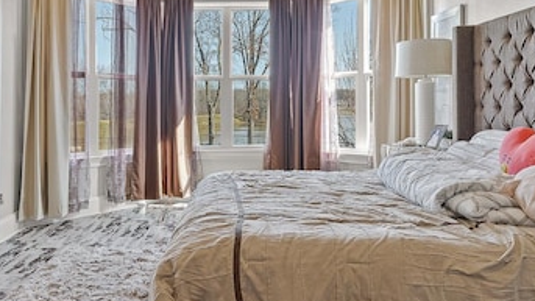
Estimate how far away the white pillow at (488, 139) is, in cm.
267.0
